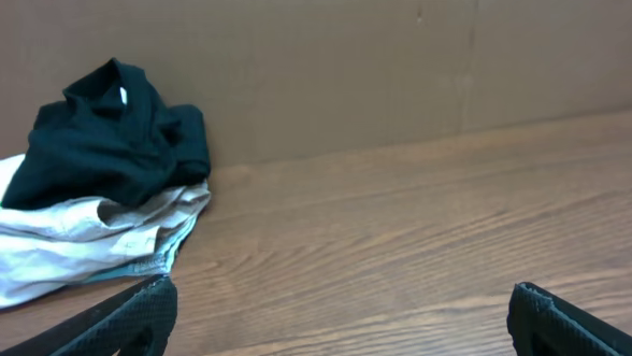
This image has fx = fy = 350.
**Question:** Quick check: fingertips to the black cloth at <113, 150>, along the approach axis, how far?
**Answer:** 10.8 in

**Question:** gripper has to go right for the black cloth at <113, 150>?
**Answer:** No

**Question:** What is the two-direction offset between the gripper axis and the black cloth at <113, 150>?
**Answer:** 9.8 in to the left, then 2.8 in down

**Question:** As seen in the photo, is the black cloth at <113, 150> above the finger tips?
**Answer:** Yes

